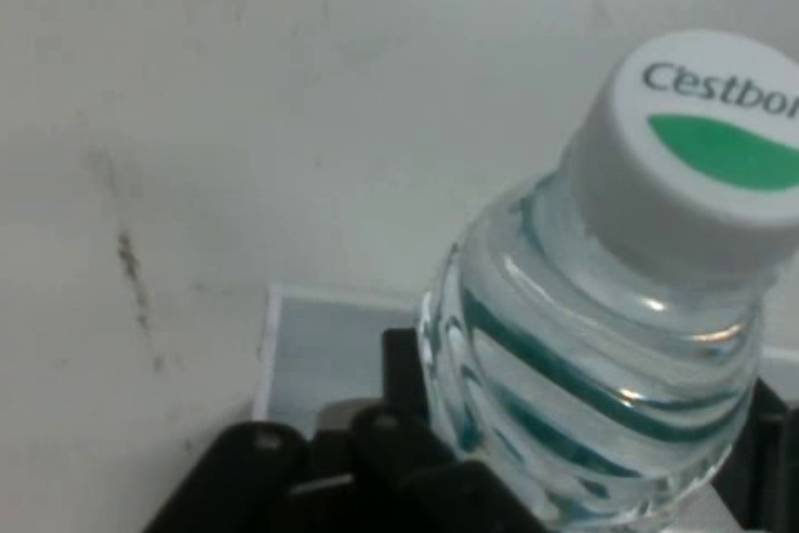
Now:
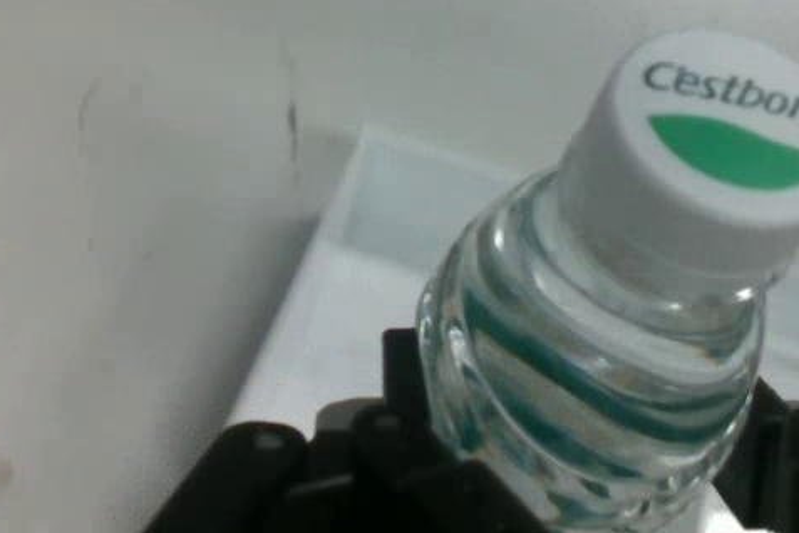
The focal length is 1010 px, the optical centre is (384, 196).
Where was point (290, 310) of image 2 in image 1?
out of view
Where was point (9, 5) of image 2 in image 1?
out of view
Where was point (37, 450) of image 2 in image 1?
out of view
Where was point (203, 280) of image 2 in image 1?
out of view
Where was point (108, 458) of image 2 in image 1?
out of view
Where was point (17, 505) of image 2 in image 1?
out of view
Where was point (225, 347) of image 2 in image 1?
out of view
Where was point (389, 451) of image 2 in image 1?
on the gripper
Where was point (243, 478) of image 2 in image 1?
on the gripper
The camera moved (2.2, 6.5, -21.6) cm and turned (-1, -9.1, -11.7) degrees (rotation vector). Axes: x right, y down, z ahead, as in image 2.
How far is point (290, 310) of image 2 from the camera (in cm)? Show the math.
Match in image 1: out of view, so can't triangulate
Depth ≈ 49.9 cm
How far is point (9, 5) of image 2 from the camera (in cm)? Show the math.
Match in image 1: out of view, so can't triangulate
Depth ≈ 61.7 cm
